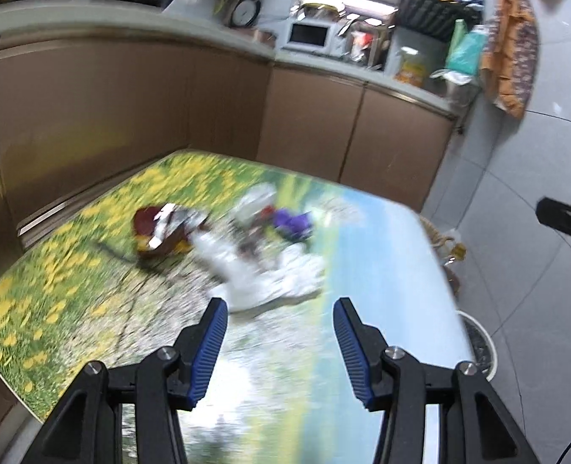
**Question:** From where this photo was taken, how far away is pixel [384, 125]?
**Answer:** The camera is 107 cm from pixel [384, 125].

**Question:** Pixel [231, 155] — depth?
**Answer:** Maybe 107 cm.

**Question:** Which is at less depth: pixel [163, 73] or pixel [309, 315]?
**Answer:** Pixel [309, 315] is nearer.

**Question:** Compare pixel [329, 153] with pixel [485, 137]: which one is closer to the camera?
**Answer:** Pixel [485, 137] is closer.

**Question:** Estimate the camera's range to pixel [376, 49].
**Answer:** I'd estimate 130 cm.

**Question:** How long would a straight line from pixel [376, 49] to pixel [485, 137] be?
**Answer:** ~97 cm

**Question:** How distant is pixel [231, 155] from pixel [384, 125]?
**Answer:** Around 71 cm.

